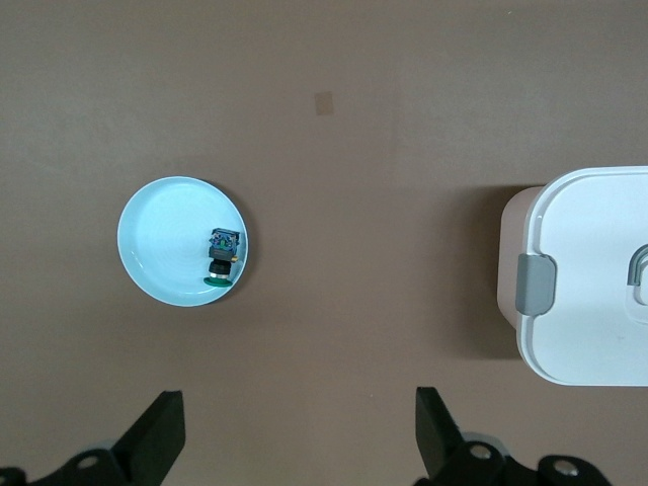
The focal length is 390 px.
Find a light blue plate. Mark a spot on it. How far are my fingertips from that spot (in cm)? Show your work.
Where the fingertips would meet: at (302, 395), depth ≈ 16.4 cm
Light blue plate: at (169, 218), depth ≈ 55.7 cm
Forward = object depth − fingertip depth = 55.7 − 16.4 = 39.3 cm
Right of the fingertips ≈ -21.4 cm
Down from the fingertips ≈ -10.4 cm
Distance = √(forward² + right² + down²) = √(39.3² + (-21.4)² + (-10.4)²) = 45.9 cm
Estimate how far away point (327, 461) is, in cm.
62.2
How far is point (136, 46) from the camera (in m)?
0.519
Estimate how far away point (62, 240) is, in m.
0.569
